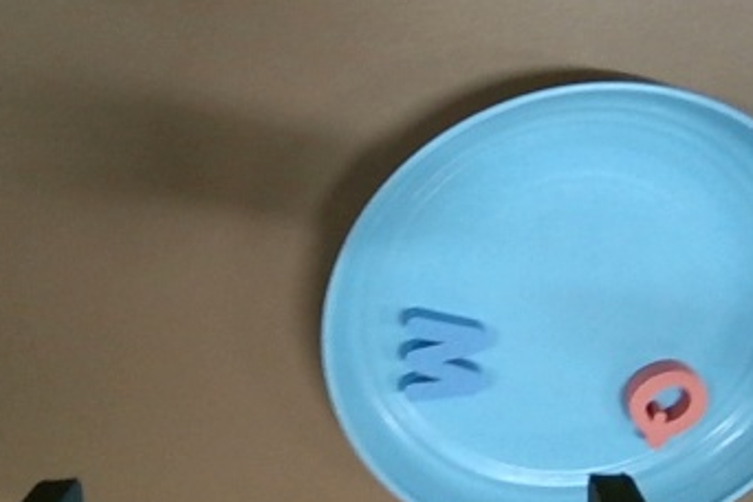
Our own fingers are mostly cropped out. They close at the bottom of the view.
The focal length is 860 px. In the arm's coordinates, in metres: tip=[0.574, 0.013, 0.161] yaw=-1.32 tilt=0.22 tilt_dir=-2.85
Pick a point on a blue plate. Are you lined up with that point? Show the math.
Blue plate: at (613, 238)
Spot straight below the gripper: (355, 195)
Gap right in the picture ~ 0.096 m
Gap up in the picture ~ -0.019 m
Picture right, in the arm's axes = (cos(yaw), sin(yaw)) = (cos(-1.32), sin(-1.32)) = (0.248, -0.969)
Picture up, in the arm's axes = (-sin(yaw), cos(yaw)) = (0.969, 0.248)
Move = gap right * picture right + gap up * picture up = 0.096 * (0.248, -0.969) + (-0.019) * (0.969, 0.248) = (0.005, -0.098) m
Target = tip + move = (0.574, 0.013) + (0.005, -0.098) = (0.579, -0.085) m
Length of the move = sqrt(0.005**2 + (-0.098)**2) = 0.098 m
Lined up (within 0.02 m)? 0.098 >= 0.02, so no
